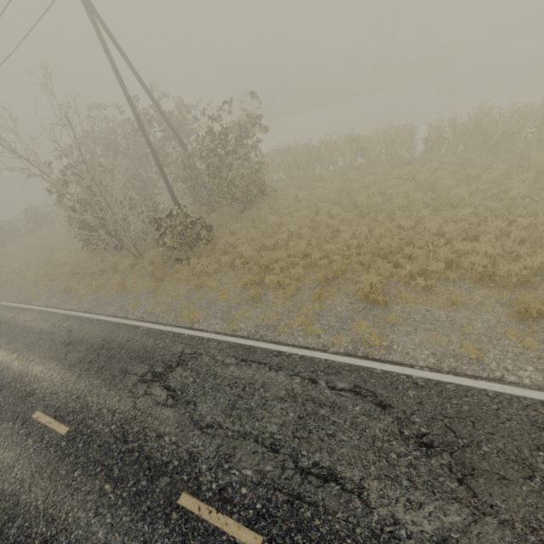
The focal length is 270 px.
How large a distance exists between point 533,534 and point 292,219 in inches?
457

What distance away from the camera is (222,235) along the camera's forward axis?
47.9 feet

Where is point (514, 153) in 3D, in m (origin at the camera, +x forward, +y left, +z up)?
(12.73, -11.36, 5.55)

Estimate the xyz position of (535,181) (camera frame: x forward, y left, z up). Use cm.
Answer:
(959, -927, 319)

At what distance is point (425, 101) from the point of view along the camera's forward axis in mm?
26172

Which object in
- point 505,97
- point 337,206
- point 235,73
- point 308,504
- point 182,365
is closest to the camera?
point 308,504

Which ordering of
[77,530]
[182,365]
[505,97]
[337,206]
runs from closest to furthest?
1. [77,530]
2. [182,365]
3. [337,206]
4. [505,97]

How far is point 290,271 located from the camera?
10.3m

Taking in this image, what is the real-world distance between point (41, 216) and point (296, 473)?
33.9m

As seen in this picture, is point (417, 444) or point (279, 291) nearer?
point (417, 444)

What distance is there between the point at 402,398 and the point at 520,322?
3405 millimetres

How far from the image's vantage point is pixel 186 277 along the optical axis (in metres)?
11.9

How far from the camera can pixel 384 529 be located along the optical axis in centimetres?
402

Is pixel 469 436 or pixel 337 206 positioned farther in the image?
pixel 337 206

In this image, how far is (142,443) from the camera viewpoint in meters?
6.19

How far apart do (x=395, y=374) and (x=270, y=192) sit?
507 inches

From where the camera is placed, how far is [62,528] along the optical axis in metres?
5.29

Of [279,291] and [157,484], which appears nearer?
[157,484]

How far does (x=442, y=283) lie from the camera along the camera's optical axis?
7.72 m

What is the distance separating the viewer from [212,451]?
5605mm

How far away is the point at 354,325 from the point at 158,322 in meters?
6.94

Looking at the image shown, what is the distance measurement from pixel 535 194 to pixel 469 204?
2034mm

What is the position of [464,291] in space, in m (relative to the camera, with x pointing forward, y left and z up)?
(7.29, -5.16, -0.51)
